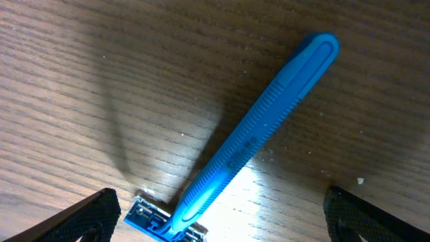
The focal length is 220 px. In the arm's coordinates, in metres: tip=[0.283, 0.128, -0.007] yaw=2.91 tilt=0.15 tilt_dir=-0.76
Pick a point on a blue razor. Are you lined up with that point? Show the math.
Blue razor: at (245, 147)
Going straight down, the gripper lands at: (215, 199)
Gap right in the picture ≈ 0.012 m
Gap up in the picture ≈ 0.028 m
Picture right, in the arm's axes = (cos(yaw), sin(yaw)) = (cos(2.91), sin(2.91)) = (-0.973, 0.230)
Picture up, in the arm's axes = (-sin(yaw), cos(yaw)) = (-0.230, -0.973)
Move = gap right × picture right + gap up × picture up = 0.012 × (-0.973, 0.230) + 0.028 × (-0.230, -0.973) = (-0.018, -0.024) m
New position = tip + move = (0.283, 0.128) + (-0.018, -0.024) = (0.265, 0.104) m
Length of the move = √((-0.018)² + (-0.024)²) = 0.030 m
Lined up (within 0.02 m)? 0.030 ≥ 0.02, so no
